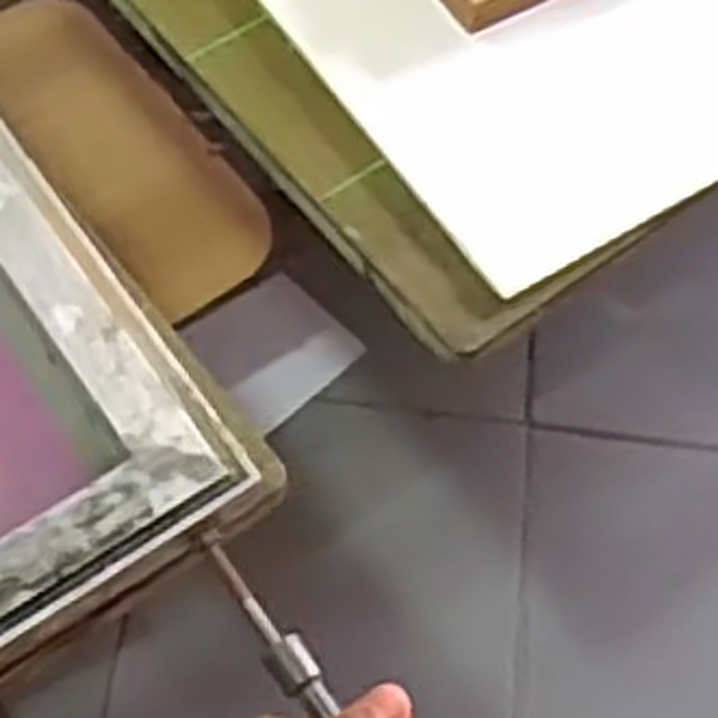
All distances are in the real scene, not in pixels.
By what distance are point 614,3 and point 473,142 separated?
0.120 meters

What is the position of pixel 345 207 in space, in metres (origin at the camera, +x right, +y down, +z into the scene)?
(-0.006, -0.067, 0.632)

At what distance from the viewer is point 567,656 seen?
4.885ft

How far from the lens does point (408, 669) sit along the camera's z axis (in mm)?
1522

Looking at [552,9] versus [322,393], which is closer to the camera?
[552,9]

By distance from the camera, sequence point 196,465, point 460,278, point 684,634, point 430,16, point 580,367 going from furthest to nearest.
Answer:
point 580,367
point 684,634
point 430,16
point 460,278
point 196,465

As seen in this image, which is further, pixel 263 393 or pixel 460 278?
pixel 263 393

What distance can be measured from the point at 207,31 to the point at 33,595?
29.3 centimetres

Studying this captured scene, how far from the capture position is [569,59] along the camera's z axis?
0.682m

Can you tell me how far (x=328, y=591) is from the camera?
1.570 metres

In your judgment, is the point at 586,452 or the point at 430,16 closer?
the point at 430,16

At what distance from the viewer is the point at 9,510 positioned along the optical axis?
56.2 centimetres

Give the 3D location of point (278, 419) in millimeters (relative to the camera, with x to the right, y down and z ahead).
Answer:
(-89, 66, 1592)

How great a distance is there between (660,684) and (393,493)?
0.339m

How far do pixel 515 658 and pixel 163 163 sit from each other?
2.100 feet

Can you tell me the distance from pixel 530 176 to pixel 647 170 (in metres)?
0.053

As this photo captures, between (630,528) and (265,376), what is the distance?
0.427 meters

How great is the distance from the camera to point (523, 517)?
60.20 inches

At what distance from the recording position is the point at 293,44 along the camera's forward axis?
2.210 ft

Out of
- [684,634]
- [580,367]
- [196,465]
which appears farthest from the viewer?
[580,367]

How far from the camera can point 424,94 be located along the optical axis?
668 millimetres

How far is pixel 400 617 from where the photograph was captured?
1.545 m

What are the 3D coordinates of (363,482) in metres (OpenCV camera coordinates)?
(0.005, 0.134, 1.578)
